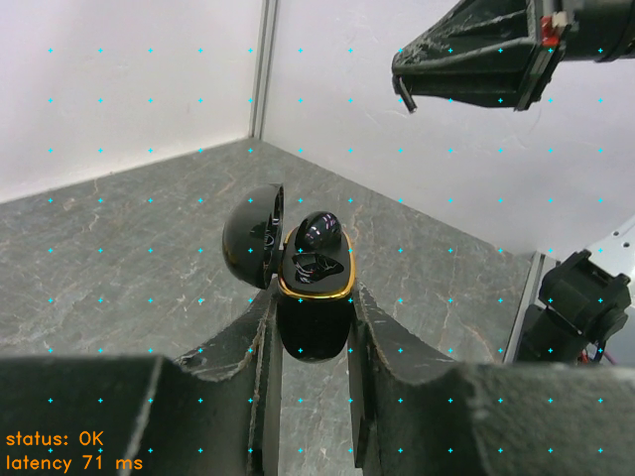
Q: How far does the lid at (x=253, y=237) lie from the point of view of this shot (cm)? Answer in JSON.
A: {"value_cm": 10.5}
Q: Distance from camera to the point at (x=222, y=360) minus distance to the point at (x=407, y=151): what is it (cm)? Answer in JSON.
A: {"value_cm": -75.9}
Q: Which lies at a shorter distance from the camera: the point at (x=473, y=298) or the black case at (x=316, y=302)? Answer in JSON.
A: {"value": "black case at (x=316, y=302)"}
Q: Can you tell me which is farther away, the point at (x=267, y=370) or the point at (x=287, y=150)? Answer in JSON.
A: {"value": "point at (x=287, y=150)"}
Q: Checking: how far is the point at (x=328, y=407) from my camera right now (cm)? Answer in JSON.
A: {"value_cm": 40.2}
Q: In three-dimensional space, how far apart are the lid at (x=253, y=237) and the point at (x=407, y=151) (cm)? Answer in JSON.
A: {"value_cm": 78.0}
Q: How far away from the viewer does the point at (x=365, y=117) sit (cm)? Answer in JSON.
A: {"value_cm": 85.9}
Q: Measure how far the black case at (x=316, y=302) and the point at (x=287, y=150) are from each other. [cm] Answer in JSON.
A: {"value_cm": 92.9}
